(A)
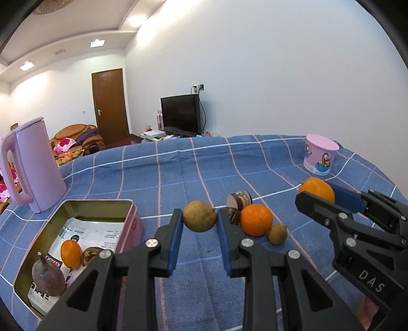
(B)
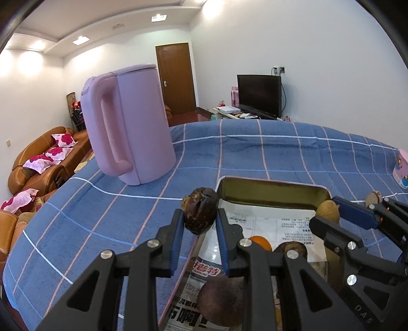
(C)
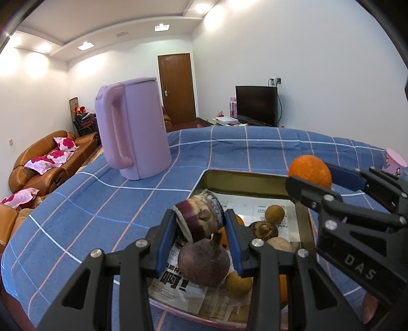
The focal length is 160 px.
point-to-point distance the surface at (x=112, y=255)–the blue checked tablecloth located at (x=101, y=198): 248 mm
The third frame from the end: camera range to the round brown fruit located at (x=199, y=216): 110 mm
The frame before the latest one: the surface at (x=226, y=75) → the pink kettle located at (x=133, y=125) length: 2646 mm
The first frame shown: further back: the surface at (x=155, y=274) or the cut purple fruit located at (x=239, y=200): The cut purple fruit located at (x=239, y=200)
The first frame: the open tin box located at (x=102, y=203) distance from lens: 200 mm
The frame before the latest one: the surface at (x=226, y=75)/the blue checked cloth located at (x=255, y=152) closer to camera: The blue checked cloth located at (x=255, y=152)
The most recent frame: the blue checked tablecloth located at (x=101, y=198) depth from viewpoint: 267 mm
